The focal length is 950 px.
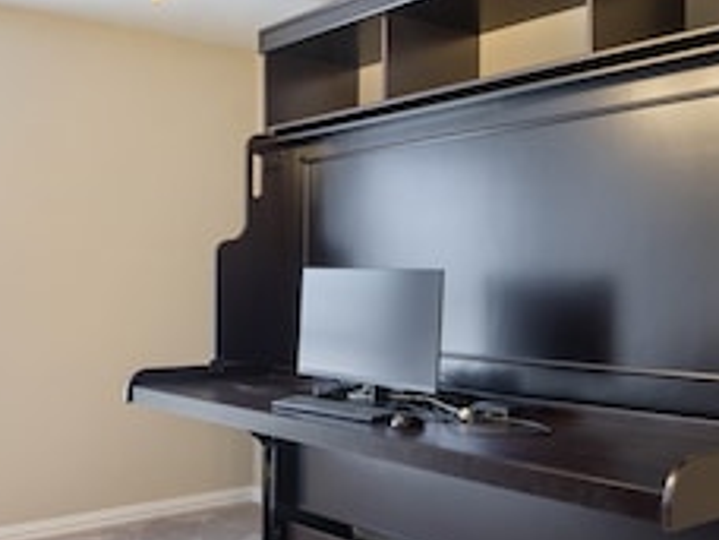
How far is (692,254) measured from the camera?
2.74 meters

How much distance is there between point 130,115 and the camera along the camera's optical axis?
4.34 metres

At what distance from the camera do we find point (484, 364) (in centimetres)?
323

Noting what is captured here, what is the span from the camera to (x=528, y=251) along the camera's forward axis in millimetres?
3120

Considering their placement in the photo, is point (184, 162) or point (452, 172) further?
point (184, 162)

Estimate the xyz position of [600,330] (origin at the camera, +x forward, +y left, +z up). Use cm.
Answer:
(292, -68, -17)

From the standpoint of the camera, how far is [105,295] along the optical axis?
13.9ft

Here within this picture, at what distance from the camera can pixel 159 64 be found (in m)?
4.47

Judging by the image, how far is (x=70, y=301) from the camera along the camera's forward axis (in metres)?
4.12

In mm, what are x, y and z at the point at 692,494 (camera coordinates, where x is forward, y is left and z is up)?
(1989, -630, -437)

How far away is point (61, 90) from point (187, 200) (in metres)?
0.84

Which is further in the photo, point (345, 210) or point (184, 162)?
point (184, 162)

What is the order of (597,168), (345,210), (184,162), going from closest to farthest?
(597,168)
(345,210)
(184,162)

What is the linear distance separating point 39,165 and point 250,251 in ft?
3.45

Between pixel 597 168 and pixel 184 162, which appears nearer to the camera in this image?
pixel 597 168

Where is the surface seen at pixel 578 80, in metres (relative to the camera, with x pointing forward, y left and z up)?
(2.92, -0.62, 0.56)

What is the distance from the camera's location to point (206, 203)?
4664 mm

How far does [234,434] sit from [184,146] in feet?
4.83

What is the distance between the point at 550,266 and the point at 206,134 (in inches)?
86.5

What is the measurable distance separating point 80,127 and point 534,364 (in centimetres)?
229

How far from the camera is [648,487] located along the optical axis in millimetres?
1977

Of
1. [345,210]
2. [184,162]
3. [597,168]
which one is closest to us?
[597,168]

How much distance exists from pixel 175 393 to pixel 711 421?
160 centimetres
